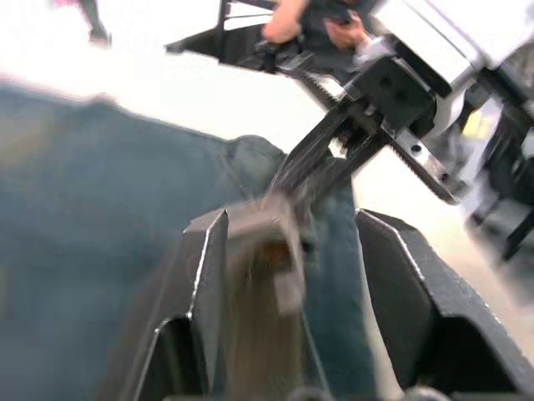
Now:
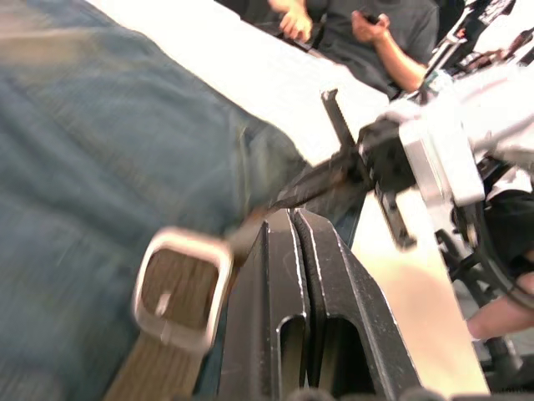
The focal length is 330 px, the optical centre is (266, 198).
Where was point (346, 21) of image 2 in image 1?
[323, 34]
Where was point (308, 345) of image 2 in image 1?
on the gripper
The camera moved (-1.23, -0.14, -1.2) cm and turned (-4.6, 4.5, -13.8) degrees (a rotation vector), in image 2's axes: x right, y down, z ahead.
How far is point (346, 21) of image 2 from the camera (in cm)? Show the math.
Match in image 1: (323, 34)
Lens distortion: small
Corrected for the turn = (323, 34) rotated by (4.6, -4.5, 13.8) degrees = (340, 19)
Parallax in x = 340 - 346 = -6 px, too small to triangulate
Estimated depth ≈ 101.0 cm
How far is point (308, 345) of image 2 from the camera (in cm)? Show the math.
Match in image 1: it moves with the camera, so can't triangulate
Estimated depth ≈ 6.1 cm
